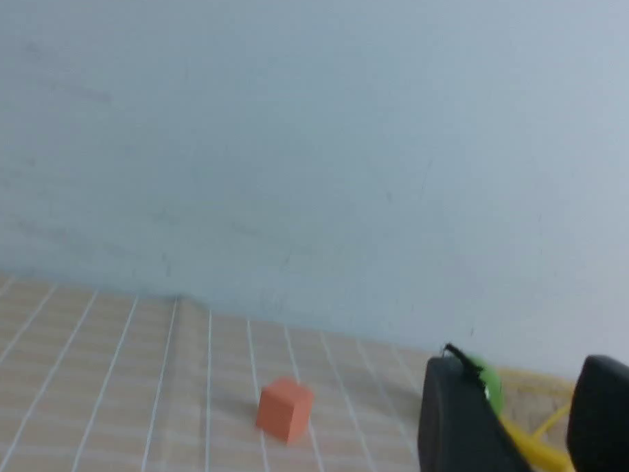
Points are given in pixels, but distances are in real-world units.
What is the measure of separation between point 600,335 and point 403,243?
30.5cm

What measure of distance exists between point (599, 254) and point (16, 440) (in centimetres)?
71.2

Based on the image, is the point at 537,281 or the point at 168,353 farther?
the point at 537,281

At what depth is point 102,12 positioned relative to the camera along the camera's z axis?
676 millimetres

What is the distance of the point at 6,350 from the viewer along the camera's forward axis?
0.567 m

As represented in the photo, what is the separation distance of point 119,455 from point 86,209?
36.4 cm

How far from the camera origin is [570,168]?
0.793 meters

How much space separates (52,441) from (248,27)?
1.551 ft

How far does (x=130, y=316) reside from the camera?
0.719 metres

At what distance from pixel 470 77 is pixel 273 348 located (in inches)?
15.53

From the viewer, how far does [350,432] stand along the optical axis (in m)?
0.586

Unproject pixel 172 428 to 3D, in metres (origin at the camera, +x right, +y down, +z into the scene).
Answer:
(-0.120, 0.162, 0.516)

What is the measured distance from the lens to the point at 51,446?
0.452 meters

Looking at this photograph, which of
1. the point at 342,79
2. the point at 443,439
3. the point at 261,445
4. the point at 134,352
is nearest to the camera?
the point at 443,439

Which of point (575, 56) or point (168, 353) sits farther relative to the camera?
point (575, 56)

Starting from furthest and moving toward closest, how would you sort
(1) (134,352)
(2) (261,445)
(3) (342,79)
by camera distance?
(3) (342,79) → (1) (134,352) → (2) (261,445)

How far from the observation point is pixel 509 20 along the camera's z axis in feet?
2.395

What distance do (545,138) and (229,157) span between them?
0.385 meters

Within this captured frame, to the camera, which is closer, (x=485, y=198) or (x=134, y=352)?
(x=134, y=352)

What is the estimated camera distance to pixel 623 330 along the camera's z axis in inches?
33.89

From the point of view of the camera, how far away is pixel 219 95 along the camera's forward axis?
71.8 centimetres

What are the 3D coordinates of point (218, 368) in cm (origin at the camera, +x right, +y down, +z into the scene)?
(-10.1, 14.0, 64.6)

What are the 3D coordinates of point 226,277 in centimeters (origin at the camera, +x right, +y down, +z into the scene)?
(-11.3, 5.4, 78.7)
